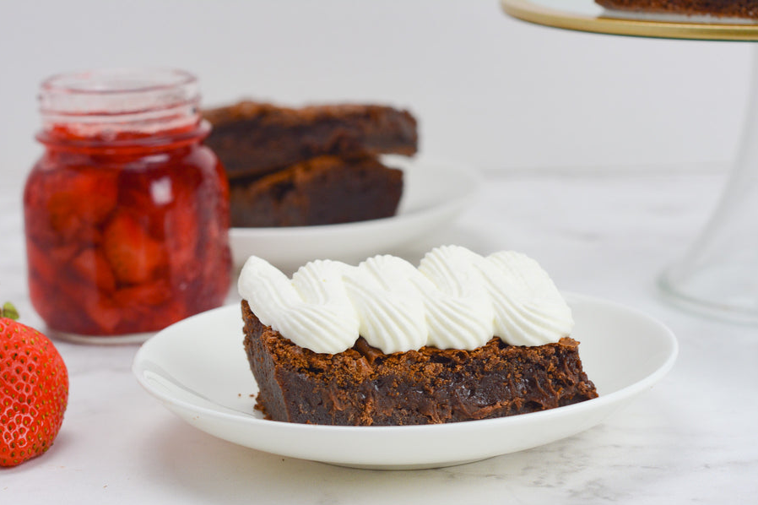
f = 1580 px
Give me a length estimate for the chocolate brownie at pixel (x=411, y=381). Answer in cm. Roughly is fine. Number only.

10

How much jaw opening does the glass jar require in cm? Roughly is fine. Number only.

7

What is the longest measurement of the piped cream swirl in cm? Roughly is fine. Number only.

9

how far away is the glass jar from the camera in this shot
Answer in cm. Roughly is fine. Number only.

55

